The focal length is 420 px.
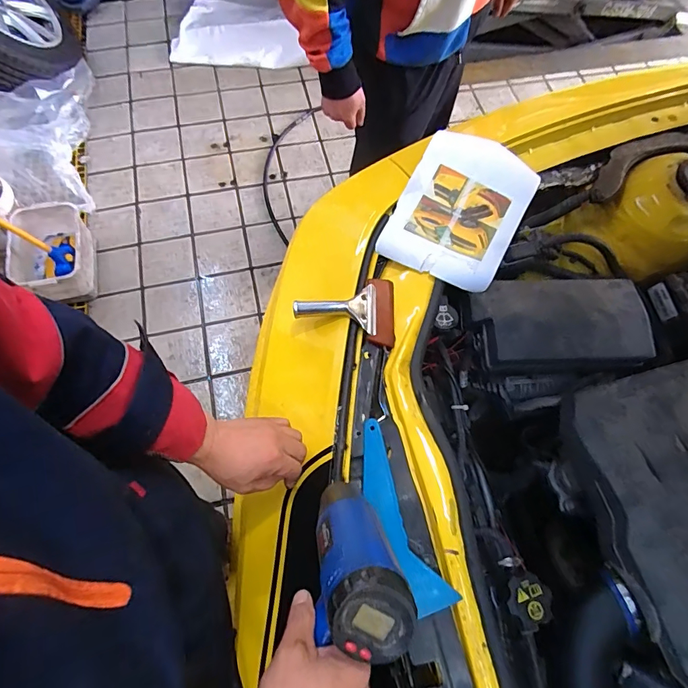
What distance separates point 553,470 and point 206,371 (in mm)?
1192

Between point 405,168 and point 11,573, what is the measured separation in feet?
2.873

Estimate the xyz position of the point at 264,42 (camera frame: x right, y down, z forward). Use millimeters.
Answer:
(-407, -1543, 2143)

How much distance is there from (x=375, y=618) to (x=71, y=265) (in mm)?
1775

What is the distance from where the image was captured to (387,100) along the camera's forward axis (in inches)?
39.28

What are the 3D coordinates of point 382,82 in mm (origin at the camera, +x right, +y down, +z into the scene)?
(88, -597, 954)

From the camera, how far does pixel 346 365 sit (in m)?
0.679

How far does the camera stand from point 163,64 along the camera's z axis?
7.681 ft

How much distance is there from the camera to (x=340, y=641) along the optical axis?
1.045 feet

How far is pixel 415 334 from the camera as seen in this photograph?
0.694m

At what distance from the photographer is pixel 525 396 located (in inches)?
29.85

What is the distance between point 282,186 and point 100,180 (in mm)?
851

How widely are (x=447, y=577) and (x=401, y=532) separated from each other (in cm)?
7.8

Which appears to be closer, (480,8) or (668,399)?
(668,399)

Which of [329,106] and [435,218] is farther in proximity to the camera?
[329,106]

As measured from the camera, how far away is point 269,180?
75.91 inches

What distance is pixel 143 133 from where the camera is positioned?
6.854ft

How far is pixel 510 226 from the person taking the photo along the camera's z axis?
0.728 metres

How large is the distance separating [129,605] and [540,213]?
33.98 inches

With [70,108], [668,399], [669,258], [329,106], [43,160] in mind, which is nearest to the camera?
[668,399]

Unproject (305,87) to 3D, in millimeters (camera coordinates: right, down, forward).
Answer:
(-198, -1325, 2165)

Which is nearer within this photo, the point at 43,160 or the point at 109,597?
the point at 109,597

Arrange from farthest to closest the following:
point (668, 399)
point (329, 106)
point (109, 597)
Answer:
point (329, 106), point (668, 399), point (109, 597)
